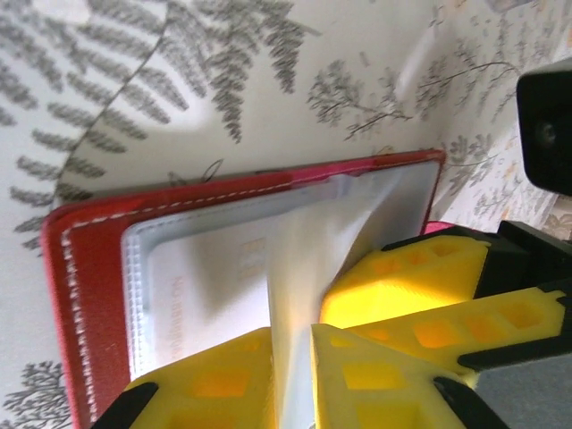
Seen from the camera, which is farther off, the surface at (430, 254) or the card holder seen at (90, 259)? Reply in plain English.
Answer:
the surface at (430, 254)
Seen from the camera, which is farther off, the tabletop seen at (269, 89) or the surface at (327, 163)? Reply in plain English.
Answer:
the surface at (327, 163)
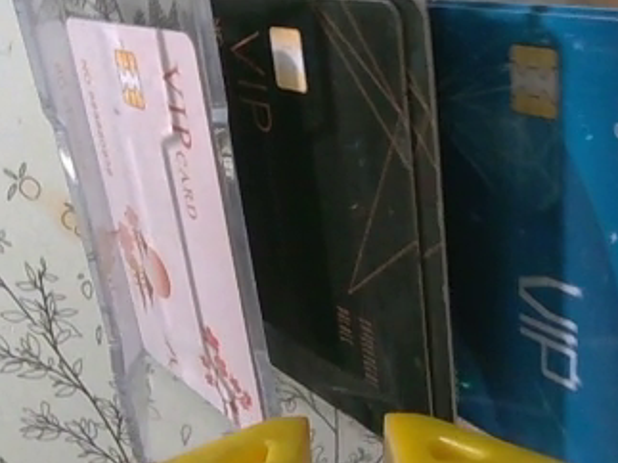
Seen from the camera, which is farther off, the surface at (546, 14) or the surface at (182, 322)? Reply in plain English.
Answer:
the surface at (182, 322)
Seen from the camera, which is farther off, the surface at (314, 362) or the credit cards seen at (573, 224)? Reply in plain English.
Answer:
the surface at (314, 362)
